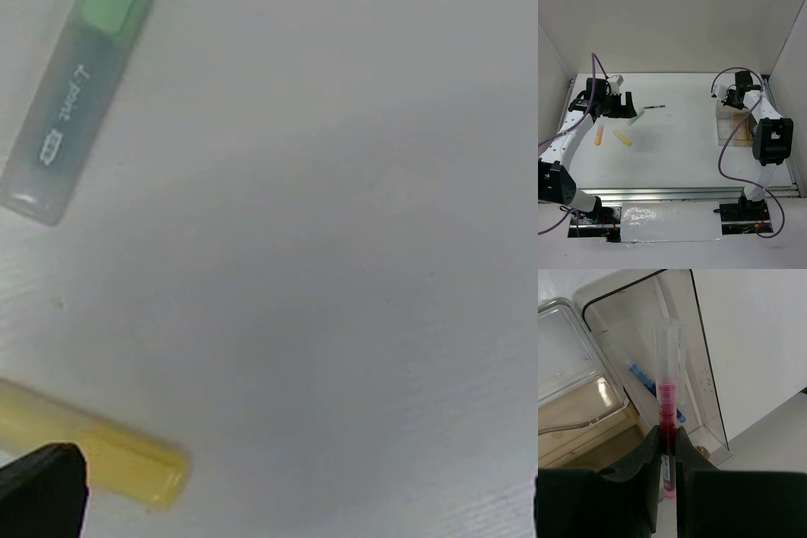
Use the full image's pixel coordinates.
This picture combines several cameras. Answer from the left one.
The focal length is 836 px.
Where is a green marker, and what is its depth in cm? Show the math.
Pixel: (85, 66)
Endpoints: (51, 55), (119, 83)
Apparent span = sqrt((119 - 51)^2 + (83 - 55)^2) = 74 px
True span: about 2.7 cm
Depth = focal length * true span / apparent span = 836 * 2.7 / 74 = 30.5 cm
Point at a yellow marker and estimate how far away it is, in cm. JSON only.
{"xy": [26, 420], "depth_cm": 31.2}
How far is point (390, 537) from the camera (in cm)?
37.1
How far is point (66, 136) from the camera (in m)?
0.31
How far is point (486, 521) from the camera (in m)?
0.38
